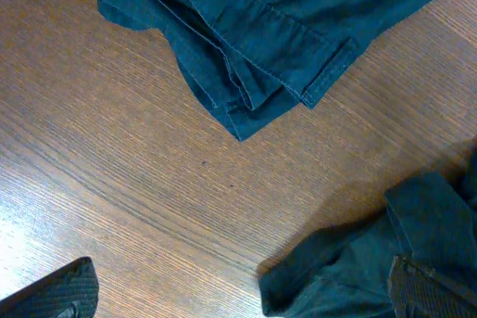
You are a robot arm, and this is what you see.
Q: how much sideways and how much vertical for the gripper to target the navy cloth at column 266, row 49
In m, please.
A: 0.015 to the right, 0.053 up
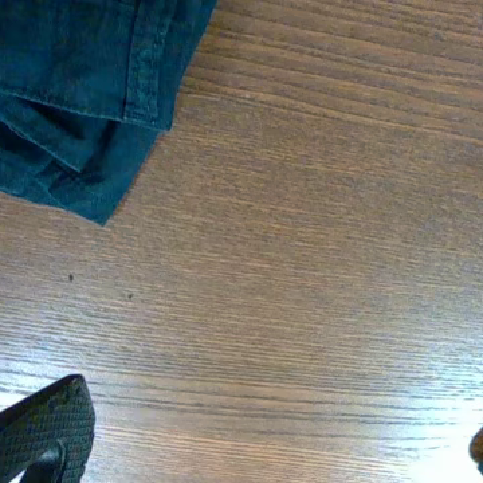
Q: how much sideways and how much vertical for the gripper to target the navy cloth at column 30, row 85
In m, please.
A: 0.102 to the left, 0.054 up
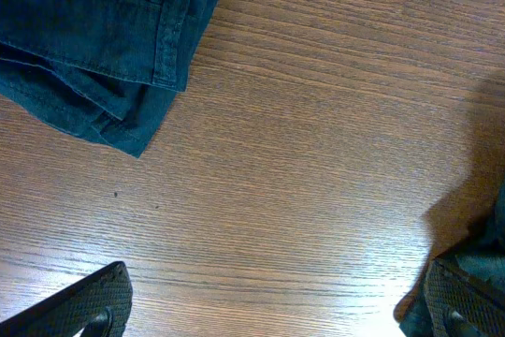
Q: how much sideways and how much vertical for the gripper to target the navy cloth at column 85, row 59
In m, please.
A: 0.103 to the left, 0.054 up
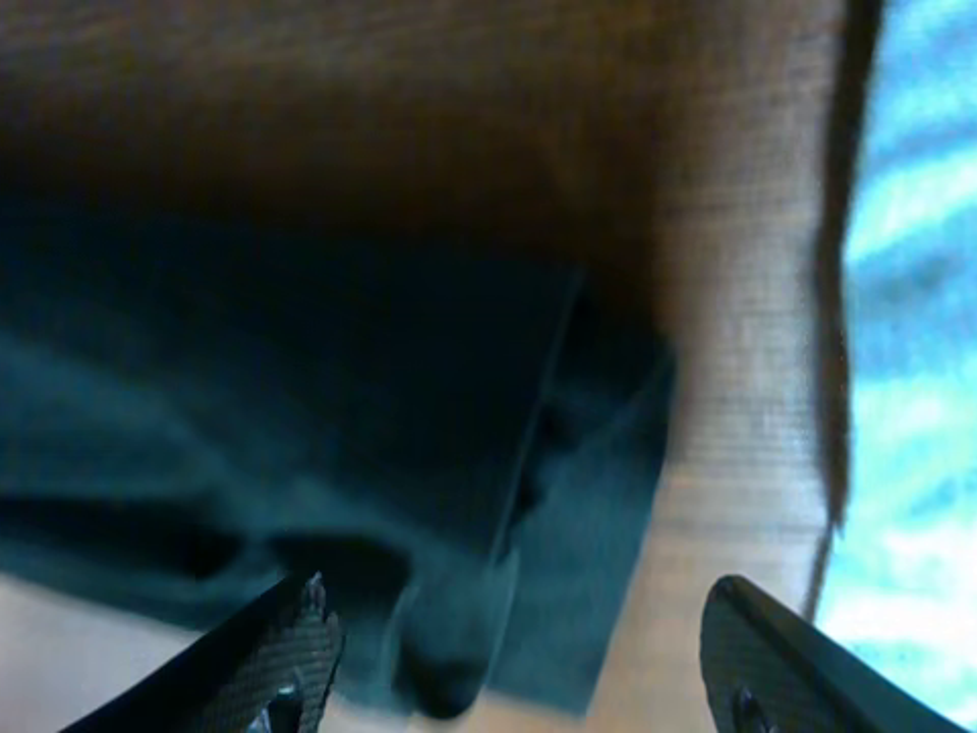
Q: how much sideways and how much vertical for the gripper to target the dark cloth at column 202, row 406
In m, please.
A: 0.050 to the left, 0.021 up
